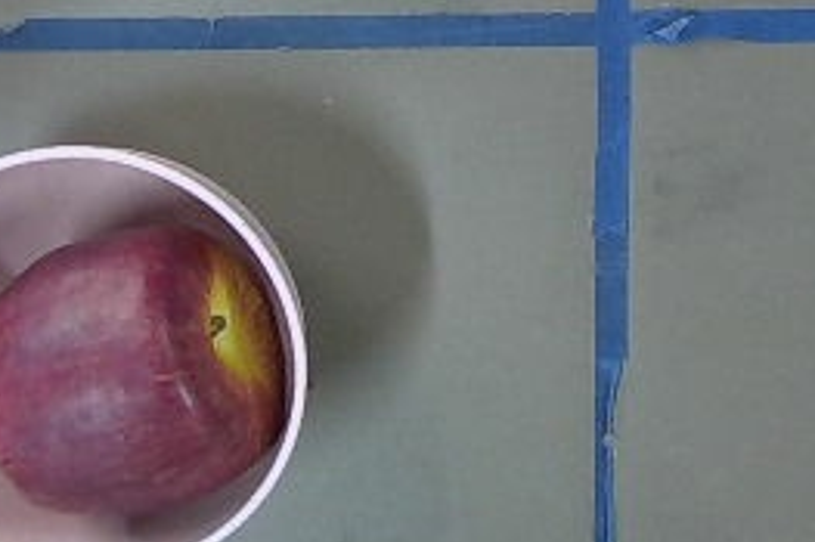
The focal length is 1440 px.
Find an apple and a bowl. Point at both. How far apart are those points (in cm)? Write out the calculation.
Apple: pixel (128, 363), depth ≈ 36.3 cm
Bowl: pixel (32, 202), depth ≈ 41.4 cm
Gap in the image plane ≈ 5.6 cm
Depth gap = 41.4 − 36.3 = 5.1 cm
Straight-line distance = √(gap in the image plane² + depth gap²) = √(5.6² + 5.1²) = 7.6 cm
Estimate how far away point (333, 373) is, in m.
0.437
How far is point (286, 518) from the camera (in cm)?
44.4
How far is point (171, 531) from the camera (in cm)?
39.1
